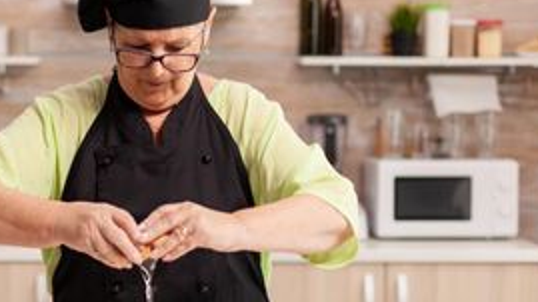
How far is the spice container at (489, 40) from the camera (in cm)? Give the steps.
Endpoints: (489, 18), (489, 58)
True size ≈ 13.0 cm
Size in the image = 58 - 18 = 40 px
Focal length ≈ 1480 px
Depth = focal length × true size / size in the image = 1480 × 13.0 / 40 = 481.0 cm
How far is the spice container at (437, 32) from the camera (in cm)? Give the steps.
Endpoints: (437, 5), (434, 58)
True size ≈ 17.7 cm
Size in the image = √((437 - 434)² + (58 - 5)²) = 53 px
Depth = focal length × true size / size in the image = 1480 × 17.7 / 53 = 494.3 cm
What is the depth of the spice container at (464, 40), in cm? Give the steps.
Endpoints: (463, 18), (462, 57)
True size ≈ 13.1 cm
Size in the image = √((463 - 462)² + (57 - 18)²) = 39 px
Depth = focal length × true size / size in the image = 1480 × 13.1 / 39 = 497.1 cm
